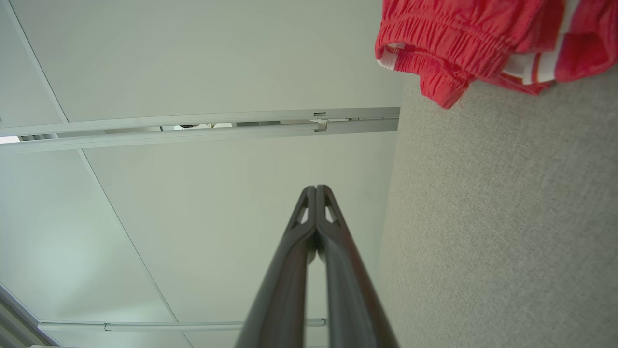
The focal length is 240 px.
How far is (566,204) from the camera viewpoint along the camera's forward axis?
0.11m

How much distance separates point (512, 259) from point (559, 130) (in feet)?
0.26

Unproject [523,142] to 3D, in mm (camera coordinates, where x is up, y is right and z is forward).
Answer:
(17, 120, 129)

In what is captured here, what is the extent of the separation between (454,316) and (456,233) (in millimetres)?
73

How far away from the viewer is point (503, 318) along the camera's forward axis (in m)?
0.15

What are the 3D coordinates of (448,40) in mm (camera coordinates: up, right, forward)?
(59, 62, 104)

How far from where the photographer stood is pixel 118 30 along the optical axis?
1.732 ft

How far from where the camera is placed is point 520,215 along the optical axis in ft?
0.44

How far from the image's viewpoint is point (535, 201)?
0.410 ft

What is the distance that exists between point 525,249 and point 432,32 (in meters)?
0.13

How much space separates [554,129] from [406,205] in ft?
0.56

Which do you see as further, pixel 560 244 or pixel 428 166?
pixel 428 166

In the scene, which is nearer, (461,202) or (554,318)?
(554,318)

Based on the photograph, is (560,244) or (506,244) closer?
(560,244)

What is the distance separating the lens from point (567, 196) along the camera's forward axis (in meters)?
0.11

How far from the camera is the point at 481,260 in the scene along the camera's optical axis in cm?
16.5

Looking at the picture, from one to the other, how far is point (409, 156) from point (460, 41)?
0.17m

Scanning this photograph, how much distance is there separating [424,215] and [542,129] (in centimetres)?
13.5

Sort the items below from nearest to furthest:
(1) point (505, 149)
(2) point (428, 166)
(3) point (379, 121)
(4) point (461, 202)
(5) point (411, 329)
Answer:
(1) point (505, 149), (4) point (461, 202), (2) point (428, 166), (5) point (411, 329), (3) point (379, 121)

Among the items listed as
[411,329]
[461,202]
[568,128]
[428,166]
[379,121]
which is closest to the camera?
[568,128]

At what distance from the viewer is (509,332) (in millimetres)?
145

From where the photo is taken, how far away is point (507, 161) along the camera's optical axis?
140 millimetres

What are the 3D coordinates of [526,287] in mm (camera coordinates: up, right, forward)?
(-67, 127, 132)
